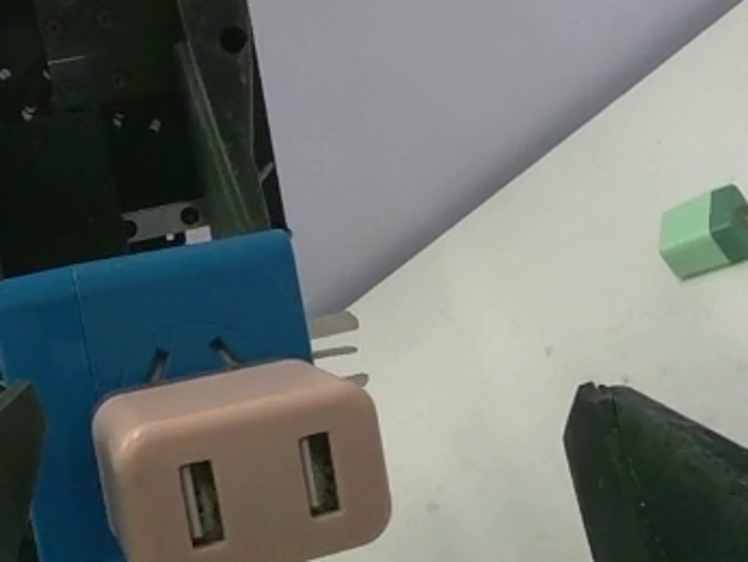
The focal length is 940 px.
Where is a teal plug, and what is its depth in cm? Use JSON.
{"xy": [708, 228], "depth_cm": 51.5}
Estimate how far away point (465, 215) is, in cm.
78.2
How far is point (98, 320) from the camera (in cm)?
17.2
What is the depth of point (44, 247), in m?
0.280
